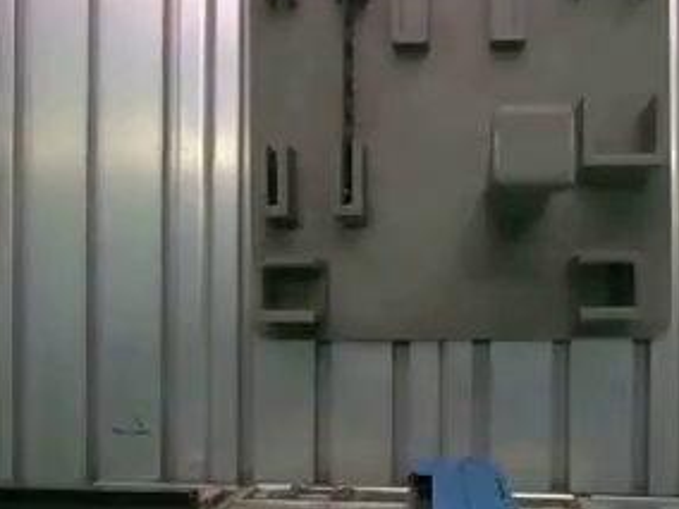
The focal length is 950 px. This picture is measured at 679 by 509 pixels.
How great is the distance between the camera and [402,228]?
18.62 inches

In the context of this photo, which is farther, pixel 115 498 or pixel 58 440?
pixel 58 440

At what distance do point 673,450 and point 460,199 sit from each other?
16.3 cm

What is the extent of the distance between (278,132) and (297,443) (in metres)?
0.157

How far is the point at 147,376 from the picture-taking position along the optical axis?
494 mm

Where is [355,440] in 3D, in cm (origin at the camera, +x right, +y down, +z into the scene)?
(0.8, 9.5, 47.6)

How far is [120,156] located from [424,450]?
0.218 meters

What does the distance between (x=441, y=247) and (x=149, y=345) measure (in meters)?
0.158

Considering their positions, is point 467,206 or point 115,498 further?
point 467,206

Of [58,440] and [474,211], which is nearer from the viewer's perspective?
[474,211]

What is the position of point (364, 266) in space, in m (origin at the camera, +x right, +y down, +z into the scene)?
(0.013, 0.007, 0.475)

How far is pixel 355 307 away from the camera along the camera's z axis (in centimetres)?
47.5

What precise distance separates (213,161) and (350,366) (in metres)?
0.127

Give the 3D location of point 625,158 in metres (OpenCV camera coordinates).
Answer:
(0.129, -0.043, 0.423)

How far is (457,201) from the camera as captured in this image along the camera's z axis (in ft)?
1.542

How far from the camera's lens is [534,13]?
1.533 feet

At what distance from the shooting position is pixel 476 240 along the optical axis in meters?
0.469

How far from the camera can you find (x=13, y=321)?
508 mm

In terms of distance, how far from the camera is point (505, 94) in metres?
0.467

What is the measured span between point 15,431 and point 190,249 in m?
0.133

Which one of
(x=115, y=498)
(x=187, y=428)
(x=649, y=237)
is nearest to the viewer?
(x=115, y=498)

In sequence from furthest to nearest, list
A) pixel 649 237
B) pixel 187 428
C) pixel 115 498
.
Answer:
pixel 187 428 > pixel 649 237 > pixel 115 498

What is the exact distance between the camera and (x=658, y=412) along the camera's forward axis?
0.455m
